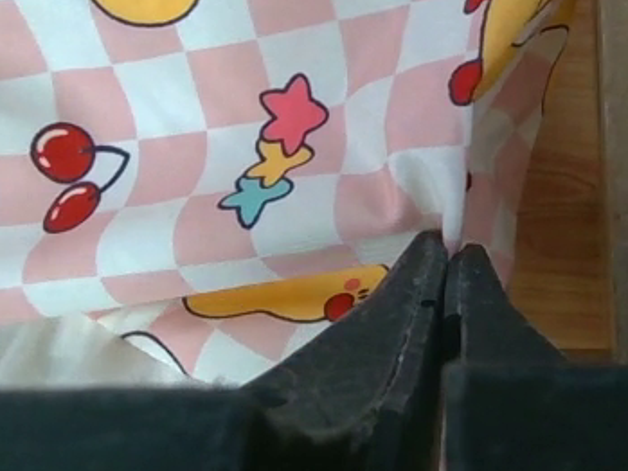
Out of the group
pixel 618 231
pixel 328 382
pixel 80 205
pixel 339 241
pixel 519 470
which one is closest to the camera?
pixel 519 470

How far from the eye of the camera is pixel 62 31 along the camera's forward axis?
0.17m

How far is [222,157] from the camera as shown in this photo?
16.6cm

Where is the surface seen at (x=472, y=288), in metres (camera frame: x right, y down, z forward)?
(0.023, 0.008, 0.112)

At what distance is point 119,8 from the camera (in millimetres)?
168

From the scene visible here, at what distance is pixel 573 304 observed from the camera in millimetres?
277

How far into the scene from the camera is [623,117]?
0.427ft

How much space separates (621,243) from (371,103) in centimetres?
5.4

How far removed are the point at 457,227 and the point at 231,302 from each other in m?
0.06

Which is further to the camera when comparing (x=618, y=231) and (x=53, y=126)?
(x=53, y=126)

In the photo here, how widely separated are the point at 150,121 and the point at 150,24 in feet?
0.07

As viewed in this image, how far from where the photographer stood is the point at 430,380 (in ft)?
0.32

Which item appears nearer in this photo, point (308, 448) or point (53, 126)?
point (308, 448)

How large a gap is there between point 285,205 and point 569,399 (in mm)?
130

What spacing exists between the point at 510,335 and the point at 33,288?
12.3cm

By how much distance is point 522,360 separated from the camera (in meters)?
0.09

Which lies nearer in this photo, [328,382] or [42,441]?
[42,441]

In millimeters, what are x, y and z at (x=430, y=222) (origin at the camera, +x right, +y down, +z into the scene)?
(22, -2, 143)

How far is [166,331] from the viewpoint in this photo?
18.8 cm

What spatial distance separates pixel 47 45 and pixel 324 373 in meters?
0.12

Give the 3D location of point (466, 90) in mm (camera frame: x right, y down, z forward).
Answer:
(27, -26, 135)

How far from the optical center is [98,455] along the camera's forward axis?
0.04m

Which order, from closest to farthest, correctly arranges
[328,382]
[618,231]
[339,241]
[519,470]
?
[519,470] → [328,382] → [618,231] → [339,241]
